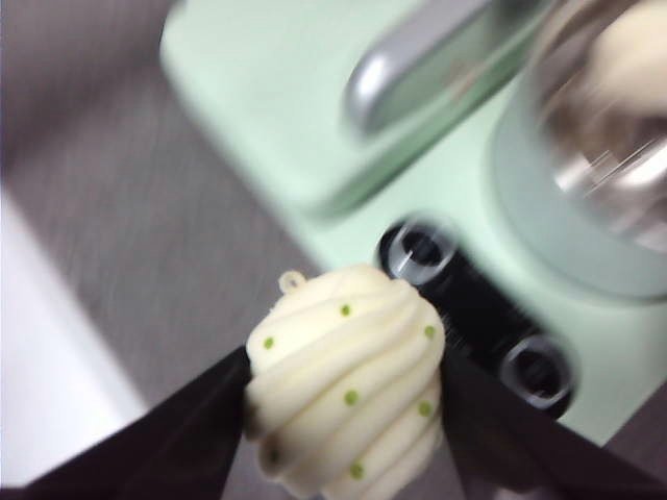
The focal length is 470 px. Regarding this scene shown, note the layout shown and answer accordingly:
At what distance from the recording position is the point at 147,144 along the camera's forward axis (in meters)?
0.373

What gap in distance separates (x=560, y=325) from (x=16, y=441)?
0.353 m

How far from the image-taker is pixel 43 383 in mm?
324

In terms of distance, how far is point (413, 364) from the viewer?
0.339ft

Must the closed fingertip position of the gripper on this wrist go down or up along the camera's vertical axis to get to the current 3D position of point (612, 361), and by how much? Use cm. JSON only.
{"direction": "down", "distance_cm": 3.1}

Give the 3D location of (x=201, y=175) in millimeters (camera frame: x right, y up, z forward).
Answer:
(-107, 56, 361)

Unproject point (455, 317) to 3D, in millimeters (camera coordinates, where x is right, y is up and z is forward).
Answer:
(63, -38, 260)

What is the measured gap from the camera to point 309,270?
0.333 metres

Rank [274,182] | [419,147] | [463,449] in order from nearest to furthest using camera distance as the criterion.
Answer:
[463,449] < [274,182] < [419,147]

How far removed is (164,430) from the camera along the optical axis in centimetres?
8.1

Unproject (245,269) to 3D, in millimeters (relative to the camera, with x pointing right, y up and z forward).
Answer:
(-69, -15, 336)

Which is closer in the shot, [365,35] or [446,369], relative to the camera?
[446,369]

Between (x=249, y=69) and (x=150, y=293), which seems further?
(x=150, y=293)

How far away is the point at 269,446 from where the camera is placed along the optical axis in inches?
4.00

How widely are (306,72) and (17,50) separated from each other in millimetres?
307

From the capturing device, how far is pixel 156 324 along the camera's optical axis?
1.079 ft

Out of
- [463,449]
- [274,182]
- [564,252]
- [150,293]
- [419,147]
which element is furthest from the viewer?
[150,293]

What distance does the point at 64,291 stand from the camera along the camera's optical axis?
34.2 centimetres

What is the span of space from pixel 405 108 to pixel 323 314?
185 mm

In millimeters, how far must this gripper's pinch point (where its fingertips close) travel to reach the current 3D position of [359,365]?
23

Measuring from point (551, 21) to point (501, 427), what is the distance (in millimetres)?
202

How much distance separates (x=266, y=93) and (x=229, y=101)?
22 mm

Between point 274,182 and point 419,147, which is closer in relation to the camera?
point 274,182

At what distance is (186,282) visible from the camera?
336mm

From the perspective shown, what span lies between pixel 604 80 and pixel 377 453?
22.7cm

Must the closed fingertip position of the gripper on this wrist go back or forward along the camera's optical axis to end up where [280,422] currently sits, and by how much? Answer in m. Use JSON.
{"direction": "back", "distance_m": 0.024}

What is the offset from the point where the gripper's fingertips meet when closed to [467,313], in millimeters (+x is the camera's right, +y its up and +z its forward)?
(68, -6, 137)
